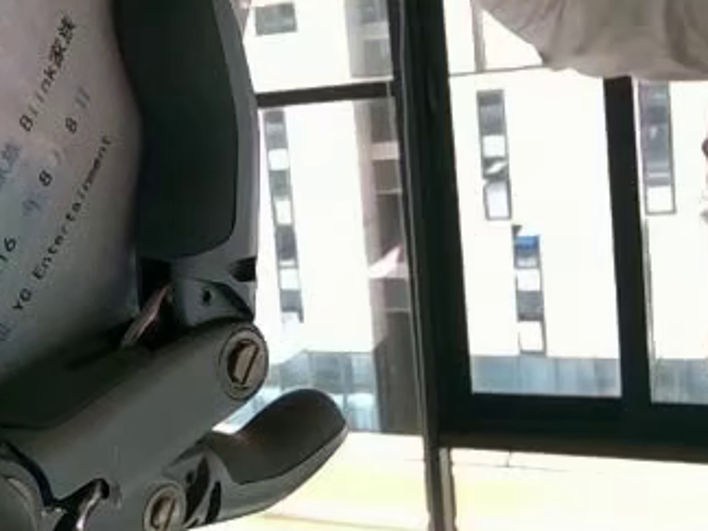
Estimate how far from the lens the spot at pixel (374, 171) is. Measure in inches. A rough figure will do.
It's 143 inches away.
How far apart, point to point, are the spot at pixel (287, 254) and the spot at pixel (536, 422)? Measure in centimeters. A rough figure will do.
Around 111 centimeters, point to point.
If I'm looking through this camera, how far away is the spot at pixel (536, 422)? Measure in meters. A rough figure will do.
Approximately 3.68 meters.
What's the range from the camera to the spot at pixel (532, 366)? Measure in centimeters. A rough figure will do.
I'd say 365 centimeters.
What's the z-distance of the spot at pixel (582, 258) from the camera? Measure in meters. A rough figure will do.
About 3.54 meters from the camera.
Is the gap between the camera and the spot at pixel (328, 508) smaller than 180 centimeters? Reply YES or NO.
NO
